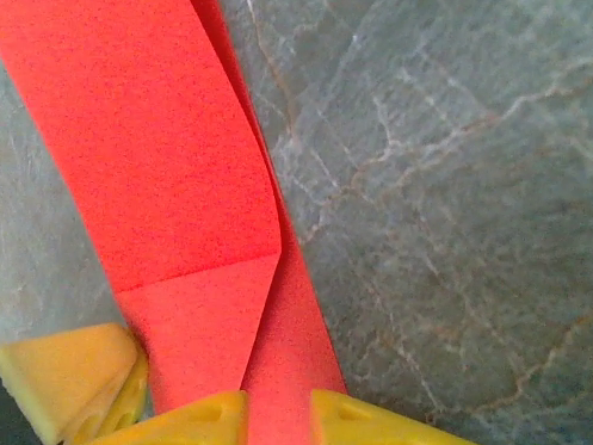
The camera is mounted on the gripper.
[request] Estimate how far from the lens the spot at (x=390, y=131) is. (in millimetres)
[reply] 72 millimetres
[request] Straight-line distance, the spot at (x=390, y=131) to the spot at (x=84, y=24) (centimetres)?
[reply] 9.4 centimetres
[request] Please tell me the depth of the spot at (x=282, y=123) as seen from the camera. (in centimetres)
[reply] 8.7 centimetres
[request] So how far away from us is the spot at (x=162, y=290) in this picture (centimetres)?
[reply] 13.6 centimetres
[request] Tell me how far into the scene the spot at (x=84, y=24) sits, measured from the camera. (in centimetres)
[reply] 12.1 centimetres
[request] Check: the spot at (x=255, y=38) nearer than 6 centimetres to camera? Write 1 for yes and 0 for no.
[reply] 0
